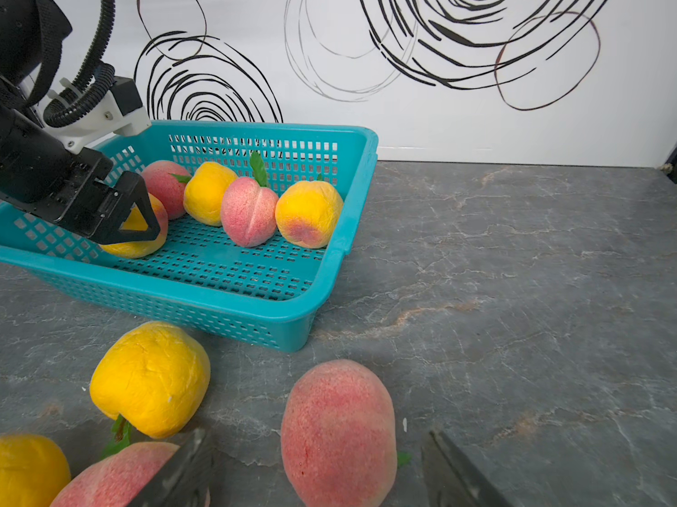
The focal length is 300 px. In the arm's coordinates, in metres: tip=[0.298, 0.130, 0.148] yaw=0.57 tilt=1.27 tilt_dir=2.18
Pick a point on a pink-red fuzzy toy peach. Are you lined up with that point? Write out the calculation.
Pink-red fuzzy toy peach: at (337, 422)
Where the gripper would land if lowered vertically: (349, 480)
Gap right in the picture: about -0.005 m
Gap up in the picture: about 0.023 m
Picture right, in the arm's axes = (cos(yaw), sin(yaw)) = (cos(0.57), sin(0.57)) = (0.842, 0.540)
Picture up, in the arm's axes = (-sin(yaw), cos(yaw)) = (-0.540, 0.842)
Move = gap right * picture right + gap up * picture up = -0.005 * (0.842, 0.540) + 0.023 * (-0.540, 0.842) = (-0.017, 0.017) m
Goal = tip + move = (0.298, 0.130) + (-0.017, 0.017) = (0.281, 0.147) m
Length of the move = sqrt((-0.017)^2 + 0.017^2) = 0.024 m
Lined up (within 0.02 m)? 0.024 >= 0.02, so no
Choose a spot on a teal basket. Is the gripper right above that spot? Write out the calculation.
Teal basket: at (195, 267)
Where the gripper would land if lowered vertically: (349, 480)
Gap right in the picture: about -0.173 m
Gap up in the picture: about 0.206 m
Picture right, in the arm's axes = (cos(yaw), sin(yaw)) = (cos(0.57), sin(0.57)) = (0.842, 0.540)
Picture up, in the arm's axes = (-sin(yaw), cos(yaw)) = (-0.540, 0.842)
Move = gap right * picture right + gap up * picture up = -0.173 * (0.842, 0.540) + 0.206 * (-0.540, 0.842) = (-0.257, 0.080) m
Goal = tip + move = (0.298, 0.130) + (-0.257, 0.080) = (0.041, 0.210) m
Length of the move = sqrt((-0.257)^2 + 0.080^2) = 0.269 m
Lined up (within 0.02 m)? 0.269 >= 0.02, so no
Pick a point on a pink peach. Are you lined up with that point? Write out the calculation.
Pink peach: at (162, 185)
Where the gripper would land if lowered vertically: (349, 480)
Gap right in the picture: about -0.223 m
Gap up in the picture: about 0.294 m
Picture right, in the arm's axes = (cos(yaw), sin(yaw)) = (cos(0.57), sin(0.57)) = (0.842, 0.540)
Picture up, in the arm's axes = (-sin(yaw), cos(yaw)) = (-0.540, 0.842)
Move = gap right * picture right + gap up * picture up = -0.223 * (0.842, 0.540) + 0.294 * (-0.540, 0.842) = (-0.347, 0.127) m
Goal = tip + move = (0.298, 0.130) + (-0.347, 0.127) = (-0.049, 0.257) m
Length of the move = sqrt((-0.347)^2 + 0.127^2) = 0.370 m
Lined up (within 0.02 m)? 0.370 >= 0.02, so no
